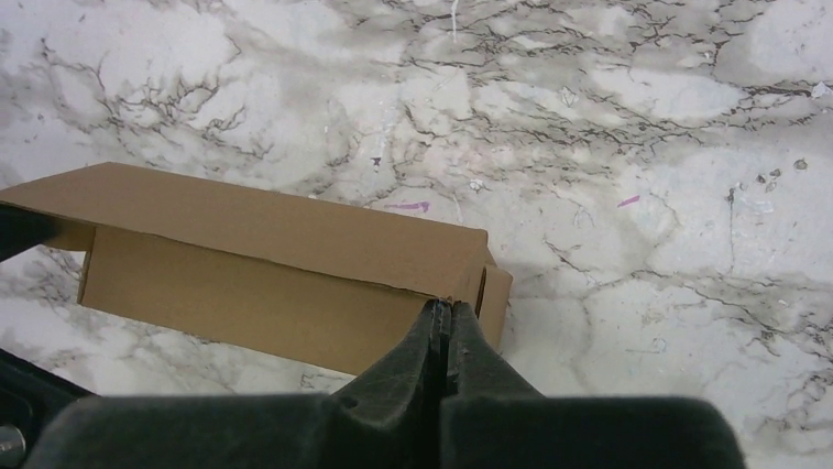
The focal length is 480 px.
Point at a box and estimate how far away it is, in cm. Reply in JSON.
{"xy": [170, 231], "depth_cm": 17.3}
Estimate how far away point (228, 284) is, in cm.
20.6
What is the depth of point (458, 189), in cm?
27.1
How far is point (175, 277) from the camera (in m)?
0.211
